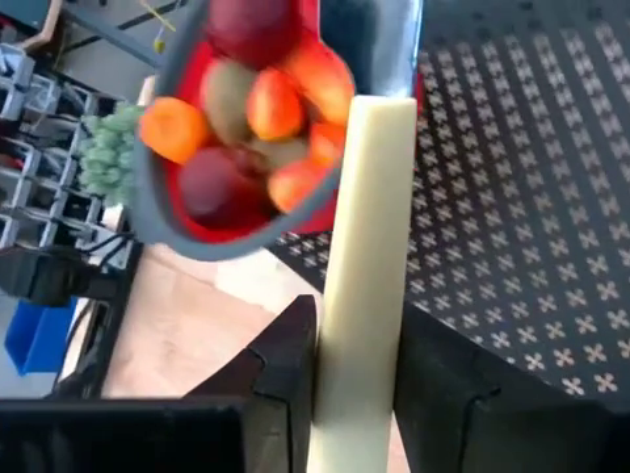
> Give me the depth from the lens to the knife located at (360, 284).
8.6 centimetres
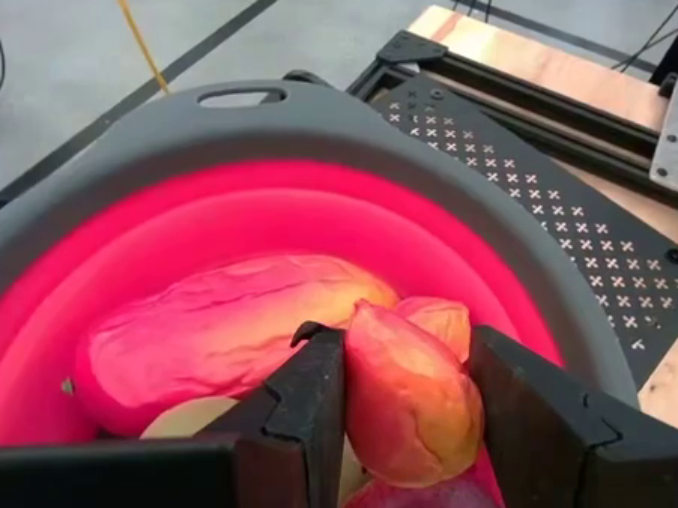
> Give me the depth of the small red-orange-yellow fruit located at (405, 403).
8.3 centimetres
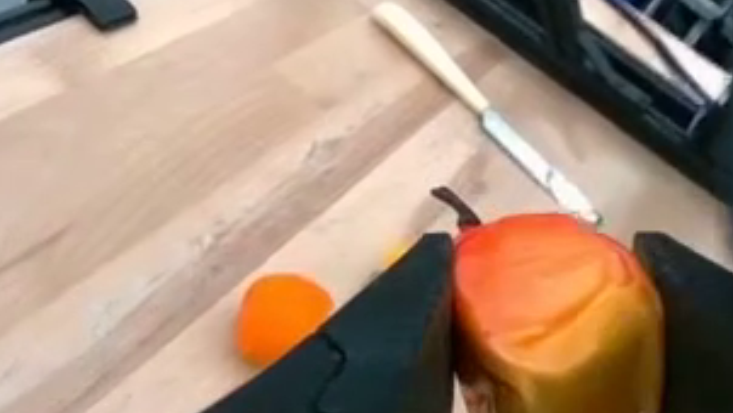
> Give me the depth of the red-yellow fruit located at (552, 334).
8.7 centimetres
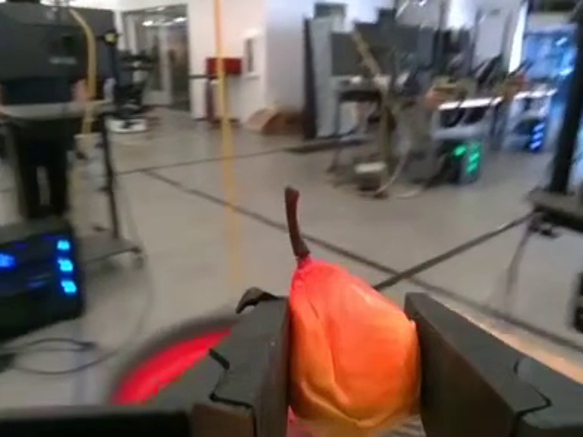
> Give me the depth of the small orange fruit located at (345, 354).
8.7 centimetres
